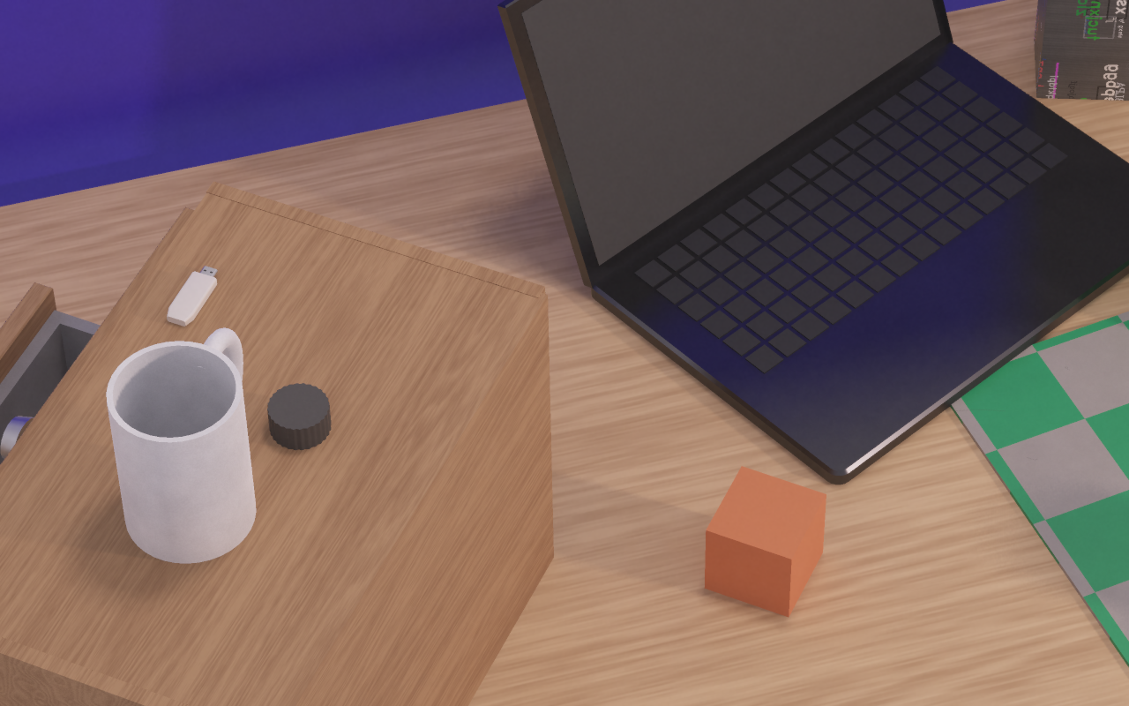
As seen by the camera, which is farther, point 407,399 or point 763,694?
point 763,694

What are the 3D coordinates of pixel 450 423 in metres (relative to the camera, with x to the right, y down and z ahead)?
(-0.058, 0.036, 1.908)

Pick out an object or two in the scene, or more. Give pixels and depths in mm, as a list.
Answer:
- cap (299, 416): 1891 mm
- plug (192, 296): 1962 mm

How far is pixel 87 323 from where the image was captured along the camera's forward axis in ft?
7.01

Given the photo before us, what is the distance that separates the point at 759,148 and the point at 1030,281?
7.44 inches

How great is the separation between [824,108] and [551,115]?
0.715 ft

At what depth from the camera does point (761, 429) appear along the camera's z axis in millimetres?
2186

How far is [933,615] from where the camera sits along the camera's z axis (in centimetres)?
209.5

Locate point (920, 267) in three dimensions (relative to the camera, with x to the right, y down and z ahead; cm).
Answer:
(21.4, -5.1, 225.9)

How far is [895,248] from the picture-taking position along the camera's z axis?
2270mm

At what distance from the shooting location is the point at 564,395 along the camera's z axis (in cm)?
220.9

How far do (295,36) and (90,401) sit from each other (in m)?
0.48

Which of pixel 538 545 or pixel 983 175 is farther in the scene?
pixel 983 175

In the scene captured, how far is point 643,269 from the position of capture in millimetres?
2259

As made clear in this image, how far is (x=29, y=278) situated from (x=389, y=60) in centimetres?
27.3

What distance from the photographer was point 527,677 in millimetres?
2070

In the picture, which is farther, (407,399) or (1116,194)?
(1116,194)

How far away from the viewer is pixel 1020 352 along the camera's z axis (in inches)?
87.54
